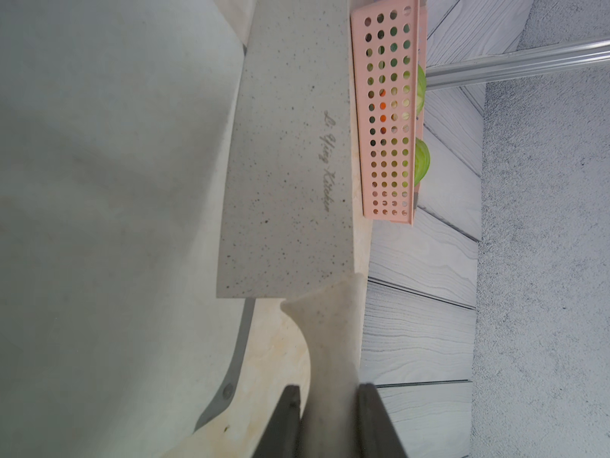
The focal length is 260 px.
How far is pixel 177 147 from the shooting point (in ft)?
0.38

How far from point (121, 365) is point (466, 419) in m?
0.89

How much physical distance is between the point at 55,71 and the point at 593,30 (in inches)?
31.99

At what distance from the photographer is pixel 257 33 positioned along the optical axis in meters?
0.15

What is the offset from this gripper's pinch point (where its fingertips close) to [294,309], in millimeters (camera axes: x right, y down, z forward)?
(-12, -25, 2)

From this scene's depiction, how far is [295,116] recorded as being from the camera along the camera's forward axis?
0.13 meters

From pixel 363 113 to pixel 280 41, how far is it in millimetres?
255

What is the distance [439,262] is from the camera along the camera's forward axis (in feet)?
2.06

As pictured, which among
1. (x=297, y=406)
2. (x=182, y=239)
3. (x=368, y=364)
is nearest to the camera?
(x=297, y=406)

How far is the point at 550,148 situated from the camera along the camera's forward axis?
0.58 metres

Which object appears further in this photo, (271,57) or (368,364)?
(368,364)

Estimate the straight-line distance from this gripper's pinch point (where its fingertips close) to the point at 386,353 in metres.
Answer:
0.52

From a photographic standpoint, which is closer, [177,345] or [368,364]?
[177,345]

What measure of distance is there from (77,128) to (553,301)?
2.691ft

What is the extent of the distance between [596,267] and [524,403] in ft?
1.11

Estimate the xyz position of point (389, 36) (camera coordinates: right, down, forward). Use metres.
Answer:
(0.104, -0.219, 0.311)

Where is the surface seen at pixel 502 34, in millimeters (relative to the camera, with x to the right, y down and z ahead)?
(442, -406, 549)

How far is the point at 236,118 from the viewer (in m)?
0.14

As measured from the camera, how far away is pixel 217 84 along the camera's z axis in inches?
5.34

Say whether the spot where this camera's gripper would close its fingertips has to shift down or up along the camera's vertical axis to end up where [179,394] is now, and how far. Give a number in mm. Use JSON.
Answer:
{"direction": "down", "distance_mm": 20}

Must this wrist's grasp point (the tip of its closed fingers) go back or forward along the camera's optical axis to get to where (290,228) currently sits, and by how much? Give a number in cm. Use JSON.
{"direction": "forward", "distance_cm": 2.3}

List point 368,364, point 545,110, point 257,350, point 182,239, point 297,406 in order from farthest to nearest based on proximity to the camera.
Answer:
point 545,110 > point 368,364 > point 257,350 > point 182,239 > point 297,406

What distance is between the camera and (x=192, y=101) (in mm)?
123

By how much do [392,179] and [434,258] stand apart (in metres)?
0.33

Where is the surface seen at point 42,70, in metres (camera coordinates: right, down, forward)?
(-0.074, -0.042, 0.079)

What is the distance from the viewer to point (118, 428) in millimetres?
101

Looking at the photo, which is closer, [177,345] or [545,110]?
[177,345]
